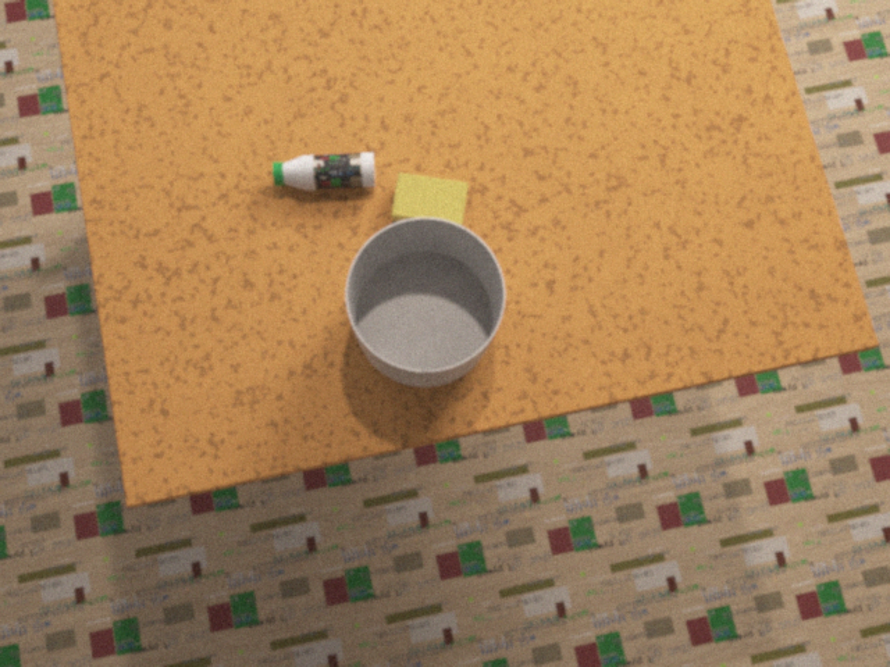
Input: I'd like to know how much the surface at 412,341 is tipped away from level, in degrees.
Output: 0
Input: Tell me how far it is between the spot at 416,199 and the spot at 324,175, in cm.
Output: 12
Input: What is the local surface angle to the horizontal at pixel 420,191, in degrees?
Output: 0
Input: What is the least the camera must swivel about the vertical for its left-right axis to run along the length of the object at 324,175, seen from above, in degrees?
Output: 4
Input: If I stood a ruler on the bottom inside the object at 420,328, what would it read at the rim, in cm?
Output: 12
